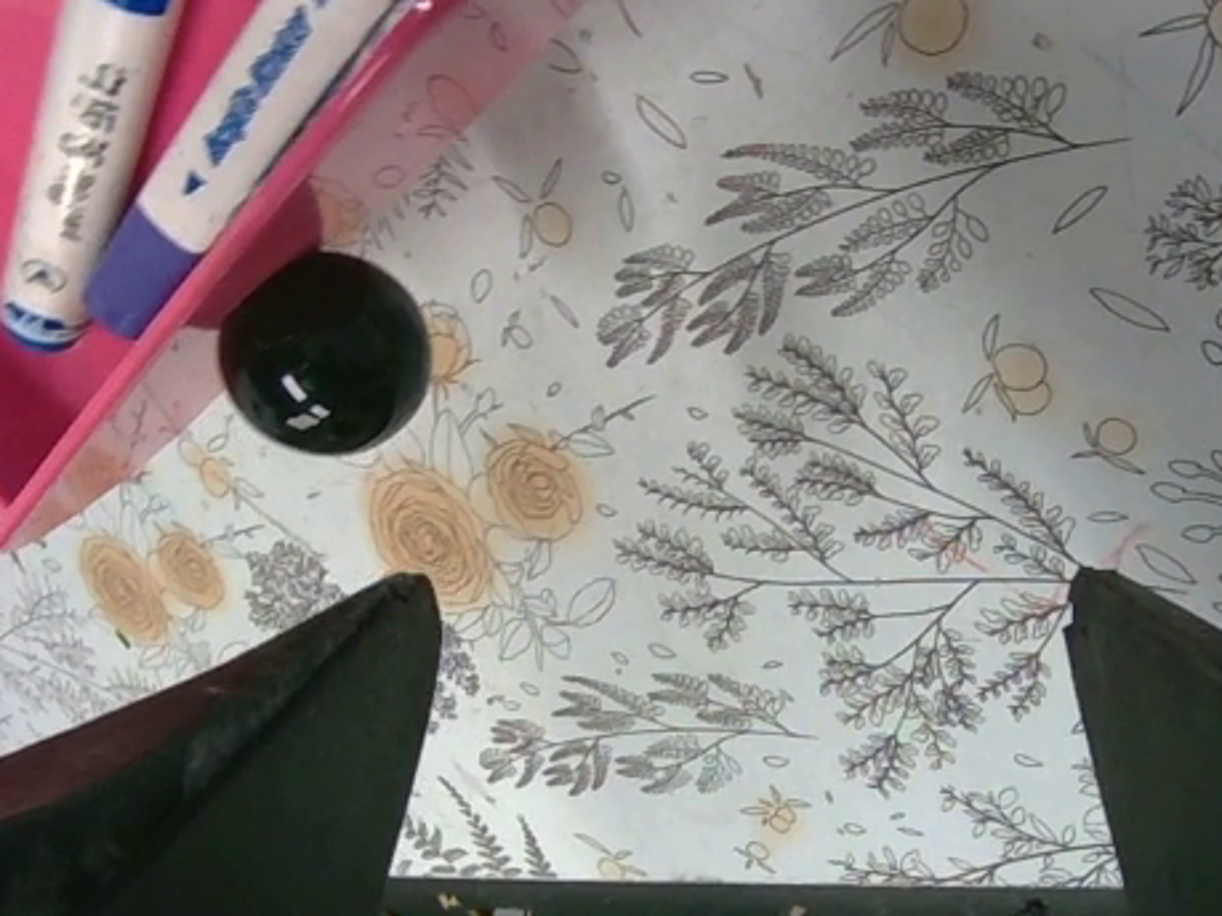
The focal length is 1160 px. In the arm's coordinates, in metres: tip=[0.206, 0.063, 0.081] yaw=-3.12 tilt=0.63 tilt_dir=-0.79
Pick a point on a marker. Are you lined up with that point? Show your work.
Marker: pixel (91, 27)
Spot straight below the gripper: (944, 397)
Gap right in the image: about -0.102 m
Gap up in the image: about 0.067 m
Image right, in the arm's axes = (cos(yaw), sin(yaw)) = (cos(-3.12), sin(-3.12)) = (-1.000, -0.022)
Image up, in the arm's axes = (-sin(yaw), cos(yaw)) = (0.022, -1.000)
Move = gap right * image right + gap up * image up = -0.102 * (-1.000, -0.022) + 0.067 * (0.022, -1.000) = (0.103, -0.065) m
New position = tip + move = (0.206, 0.063) + (0.103, -0.065) = (0.309, -0.002) m
Length of the move = sqrt(0.103^2 + (-0.065)^2) = 0.122 m
Lined up (within 0.02 m)? 0.122 >= 0.02, so no
